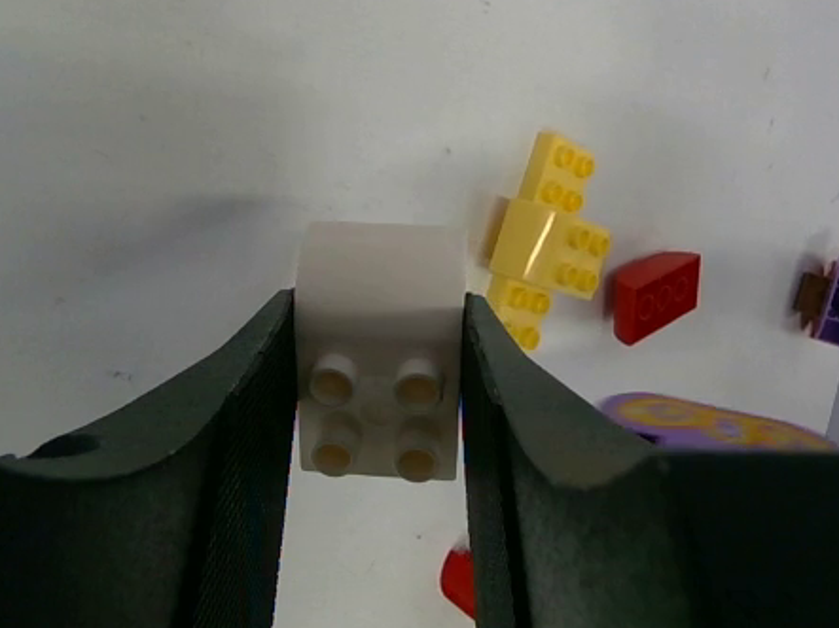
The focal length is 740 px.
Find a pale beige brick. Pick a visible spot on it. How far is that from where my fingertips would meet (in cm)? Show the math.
Where the fingertips would meet: at (380, 306), depth ≈ 14.9 cm
Pale beige brick: at (372, 337), depth ≈ 13.2 cm
Forward = object depth − fingertip depth = 13.2 − 14.9 = -1.7 cm
Right of the fingertips ≈ -0.1 cm
Down from the fingertips ≈ 0.4 cm
Distance = √(forward² + right² + down²) = √((-1.7)² + (-0.1)² + 0.4²) = 1.7 cm
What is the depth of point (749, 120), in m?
0.44
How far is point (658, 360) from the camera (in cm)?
43.1
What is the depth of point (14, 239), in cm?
18.9
